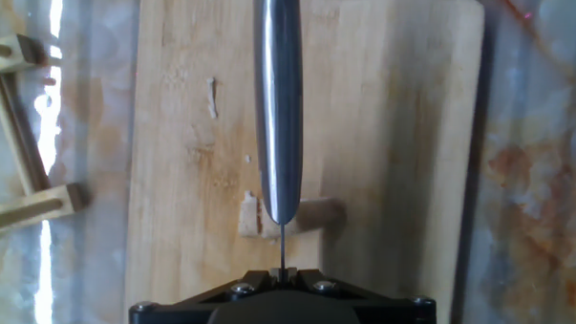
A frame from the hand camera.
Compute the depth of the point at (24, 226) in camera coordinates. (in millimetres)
334 millimetres
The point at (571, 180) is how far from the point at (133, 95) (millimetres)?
329 millimetres
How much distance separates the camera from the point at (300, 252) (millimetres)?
311 millimetres
